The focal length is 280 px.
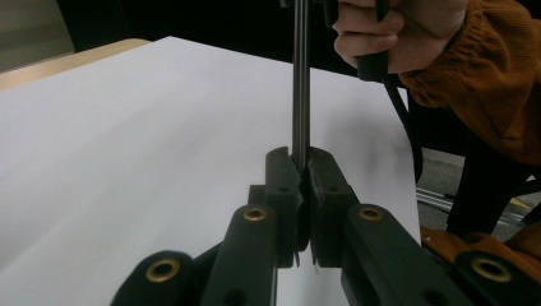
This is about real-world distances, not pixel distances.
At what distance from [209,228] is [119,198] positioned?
0.082 metres

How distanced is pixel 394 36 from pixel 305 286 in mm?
203

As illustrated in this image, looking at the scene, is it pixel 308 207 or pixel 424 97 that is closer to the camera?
pixel 308 207

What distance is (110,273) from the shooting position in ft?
0.581

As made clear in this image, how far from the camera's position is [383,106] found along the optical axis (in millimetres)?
438

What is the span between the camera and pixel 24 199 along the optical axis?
215 mm

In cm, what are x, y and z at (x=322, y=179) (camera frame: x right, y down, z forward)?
(1.6, 0.8, 8.6)

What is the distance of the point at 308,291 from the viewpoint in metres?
0.183

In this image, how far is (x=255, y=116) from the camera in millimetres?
363

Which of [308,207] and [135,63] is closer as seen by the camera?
[308,207]

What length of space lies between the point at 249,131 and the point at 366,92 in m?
0.251

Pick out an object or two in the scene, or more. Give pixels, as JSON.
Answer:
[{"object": "rod", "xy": [301, 77]}]

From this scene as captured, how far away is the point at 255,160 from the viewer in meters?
0.291

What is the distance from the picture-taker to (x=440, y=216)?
3.856ft

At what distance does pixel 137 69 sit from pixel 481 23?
446 millimetres

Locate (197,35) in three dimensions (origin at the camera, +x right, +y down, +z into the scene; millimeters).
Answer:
(-305, -492, 1151)

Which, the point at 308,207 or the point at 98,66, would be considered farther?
the point at 98,66

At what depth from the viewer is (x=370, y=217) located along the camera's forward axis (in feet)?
0.228
